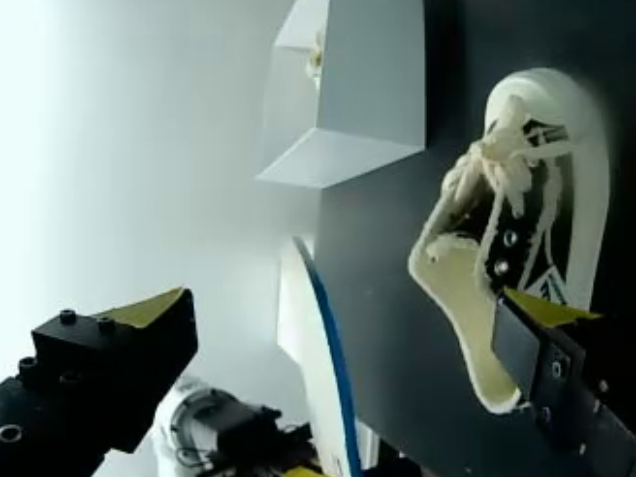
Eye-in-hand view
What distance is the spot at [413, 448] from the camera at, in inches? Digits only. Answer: 17.3
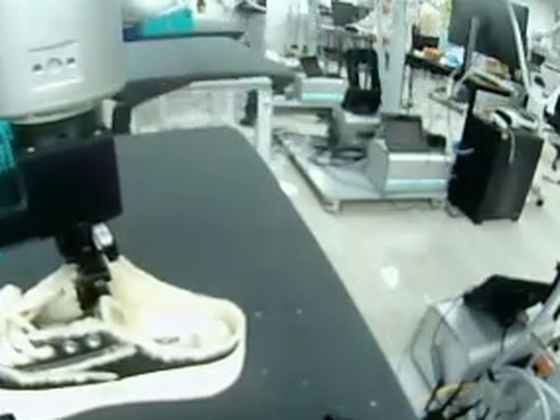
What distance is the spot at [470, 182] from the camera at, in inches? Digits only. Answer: 84.1
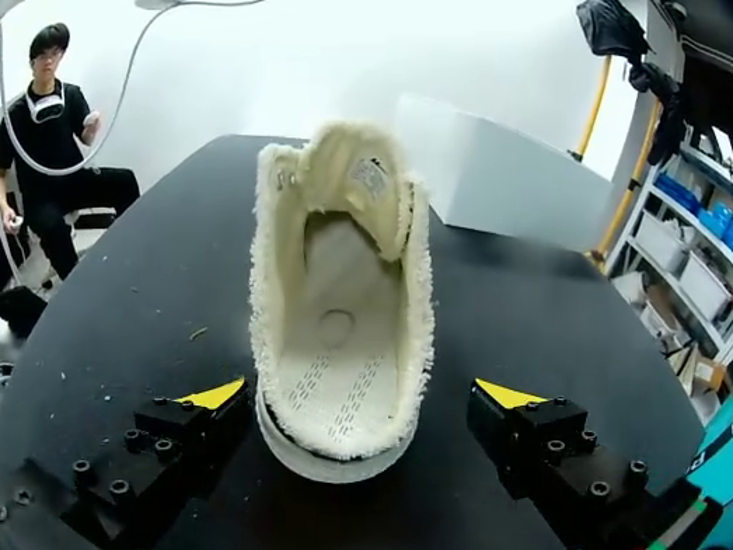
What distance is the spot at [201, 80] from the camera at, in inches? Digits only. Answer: 38.9
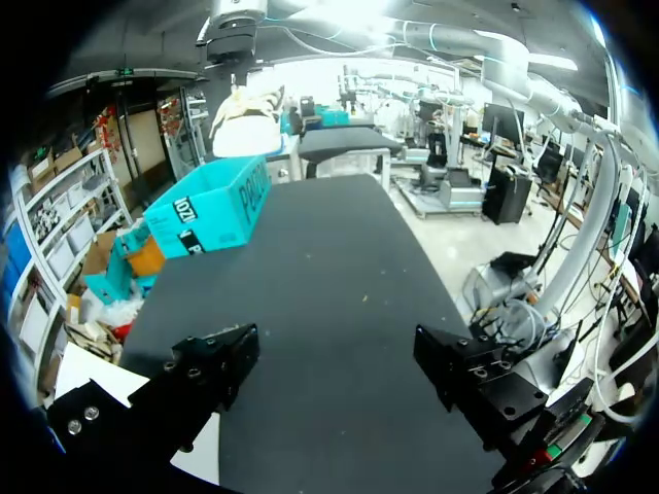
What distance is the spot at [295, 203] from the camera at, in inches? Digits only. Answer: 26.4
